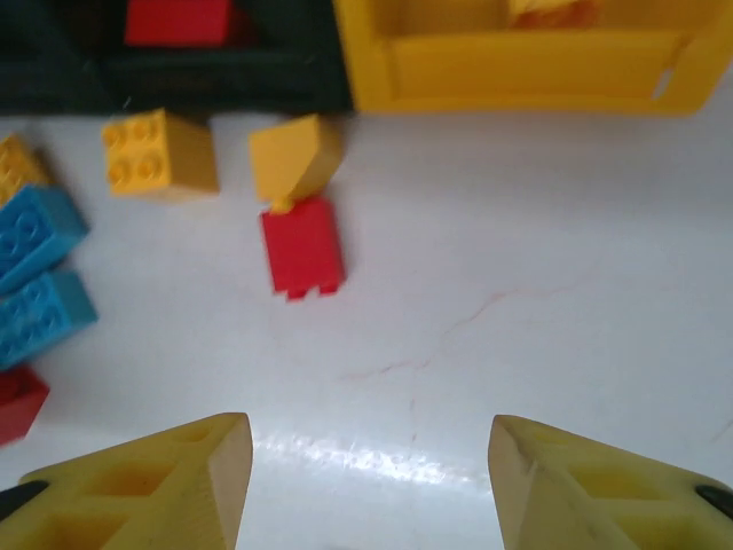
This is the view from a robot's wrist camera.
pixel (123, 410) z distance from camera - 25.1 cm
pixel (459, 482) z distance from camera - 20.7 cm
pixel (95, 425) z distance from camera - 25.7 cm
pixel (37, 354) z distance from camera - 25.4 cm
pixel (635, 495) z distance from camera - 6.9 cm
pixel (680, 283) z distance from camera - 18.0 cm
